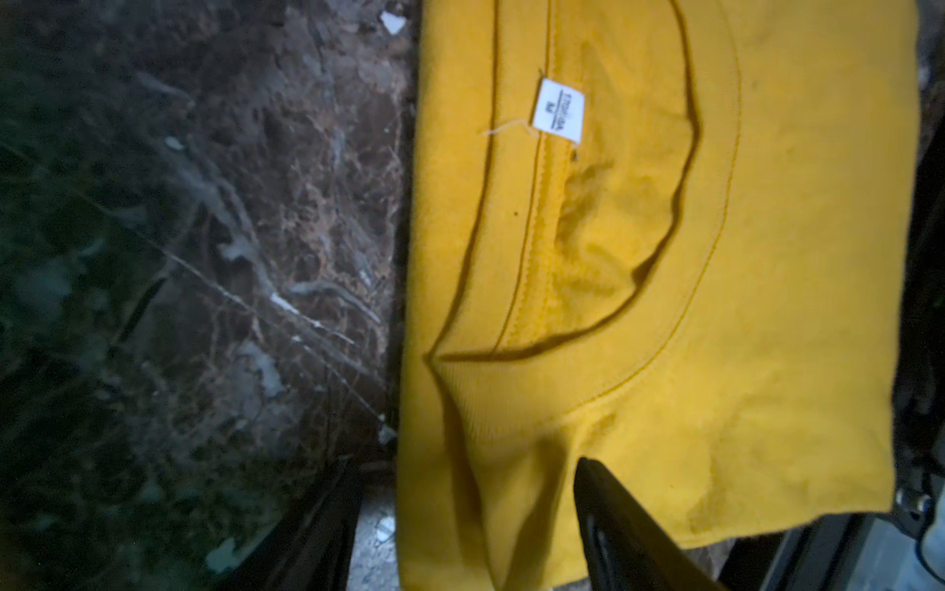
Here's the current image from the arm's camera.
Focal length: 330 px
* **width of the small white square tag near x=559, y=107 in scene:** 1.5 cm
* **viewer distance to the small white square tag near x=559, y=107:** 10.1 cm
